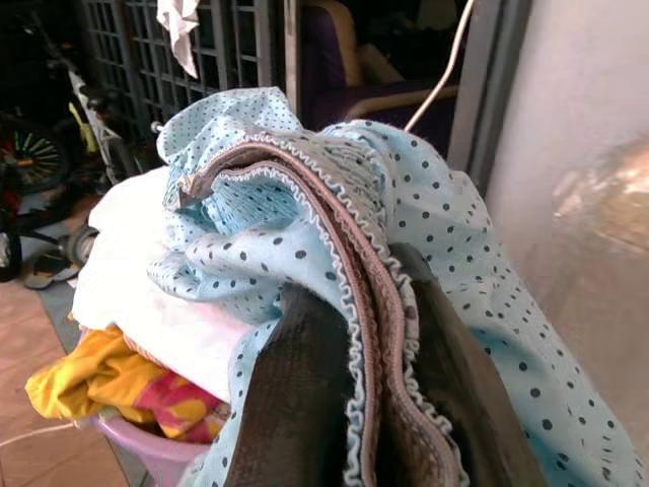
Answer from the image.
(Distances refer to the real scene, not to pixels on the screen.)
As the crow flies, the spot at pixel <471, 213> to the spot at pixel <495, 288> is 2.3 centimetres.
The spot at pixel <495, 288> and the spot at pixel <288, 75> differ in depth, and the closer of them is the spot at pixel <495, 288>.
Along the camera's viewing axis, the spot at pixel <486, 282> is 11.9 centimetres out.
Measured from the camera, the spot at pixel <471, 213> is 12.5 centimetres away.
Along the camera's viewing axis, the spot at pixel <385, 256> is 6.1 centimetres out.
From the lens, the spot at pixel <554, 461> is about 9.6 centimetres away.
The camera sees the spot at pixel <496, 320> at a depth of 10.7 centimetres.
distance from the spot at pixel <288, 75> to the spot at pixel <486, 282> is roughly 120.7 centimetres
